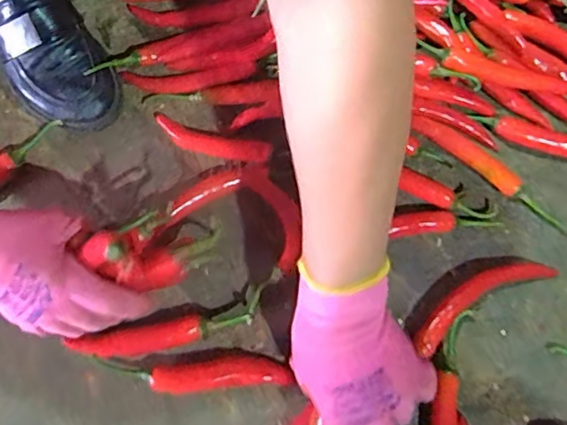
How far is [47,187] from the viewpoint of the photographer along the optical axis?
0.519m

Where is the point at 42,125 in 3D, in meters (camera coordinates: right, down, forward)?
(-0.238, -0.087, 0.529)

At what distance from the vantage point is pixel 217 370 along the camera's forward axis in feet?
1.590

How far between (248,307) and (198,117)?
0.624ft

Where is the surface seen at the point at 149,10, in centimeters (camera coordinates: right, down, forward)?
(-13.8, -20.7, 54.0)

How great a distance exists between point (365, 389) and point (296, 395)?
0.107m

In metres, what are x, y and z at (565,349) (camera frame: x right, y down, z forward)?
(0.243, 0.115, 0.511)

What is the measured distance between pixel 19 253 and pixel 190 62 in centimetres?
24.4

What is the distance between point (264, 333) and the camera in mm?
505

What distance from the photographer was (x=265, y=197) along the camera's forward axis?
20.16 inches

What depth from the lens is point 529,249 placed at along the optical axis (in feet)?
1.728

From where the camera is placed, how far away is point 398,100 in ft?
0.942

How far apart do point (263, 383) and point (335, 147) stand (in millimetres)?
266

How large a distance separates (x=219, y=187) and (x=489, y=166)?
0.828ft

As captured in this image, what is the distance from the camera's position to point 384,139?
299 mm

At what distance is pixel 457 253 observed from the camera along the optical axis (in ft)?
1.727

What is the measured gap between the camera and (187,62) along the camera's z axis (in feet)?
1.743
